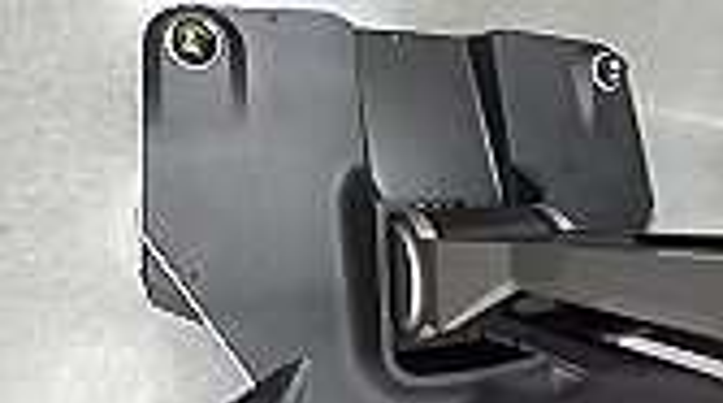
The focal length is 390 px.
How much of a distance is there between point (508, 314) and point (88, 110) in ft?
2.272

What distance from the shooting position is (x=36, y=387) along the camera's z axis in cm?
60.5

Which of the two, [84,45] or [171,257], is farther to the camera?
[84,45]

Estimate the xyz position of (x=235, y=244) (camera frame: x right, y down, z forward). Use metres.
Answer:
(-0.124, 0.043, 0.389)

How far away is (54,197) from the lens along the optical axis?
0.623 meters

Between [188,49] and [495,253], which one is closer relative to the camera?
[495,253]

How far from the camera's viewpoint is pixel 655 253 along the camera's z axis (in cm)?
19.3

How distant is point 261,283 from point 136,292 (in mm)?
378

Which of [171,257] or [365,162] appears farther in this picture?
[365,162]

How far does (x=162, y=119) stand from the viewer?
1.289 feet

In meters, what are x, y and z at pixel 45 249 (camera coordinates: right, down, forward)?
(-0.496, 0.075, 0.618)

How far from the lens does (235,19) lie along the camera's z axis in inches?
16.86

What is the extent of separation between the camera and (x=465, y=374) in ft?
1.288

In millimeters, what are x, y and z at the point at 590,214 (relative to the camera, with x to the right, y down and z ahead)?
(307, 17, 523)

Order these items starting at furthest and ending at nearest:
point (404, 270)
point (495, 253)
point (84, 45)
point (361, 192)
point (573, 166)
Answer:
1. point (84, 45)
2. point (573, 166)
3. point (361, 192)
4. point (404, 270)
5. point (495, 253)

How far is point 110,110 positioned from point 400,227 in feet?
1.825

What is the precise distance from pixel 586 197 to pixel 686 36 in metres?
0.863

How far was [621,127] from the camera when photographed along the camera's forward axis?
566 mm

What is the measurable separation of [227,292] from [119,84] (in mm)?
478

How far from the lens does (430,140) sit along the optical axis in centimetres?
51.4

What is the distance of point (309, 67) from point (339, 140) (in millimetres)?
92

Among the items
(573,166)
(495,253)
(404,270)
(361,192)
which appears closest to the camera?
(495,253)

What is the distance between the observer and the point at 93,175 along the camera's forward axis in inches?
25.09
